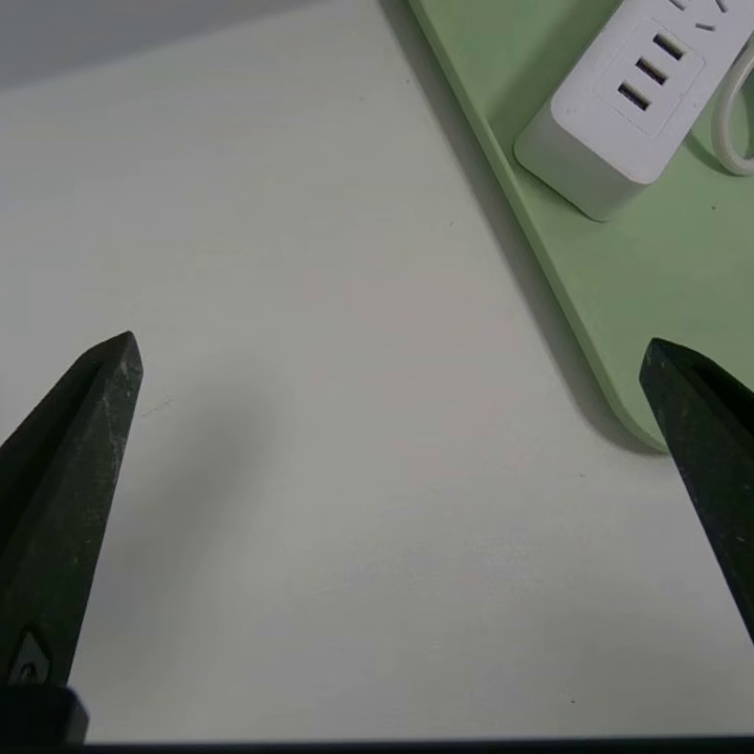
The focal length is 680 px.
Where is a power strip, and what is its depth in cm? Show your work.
Pixel: (596, 145)
Edges: (592, 42), (695, 120)
Apparent span = √((695 − 592)² + (120 − 42)²) = 129 px
Actual span ≈ 4.7 cm
Depth = focal length × actual span / apparent span = 680 × 4.7 / 129 = 24.8 cm
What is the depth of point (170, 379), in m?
0.23
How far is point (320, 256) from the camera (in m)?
0.25
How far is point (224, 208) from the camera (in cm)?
24.7
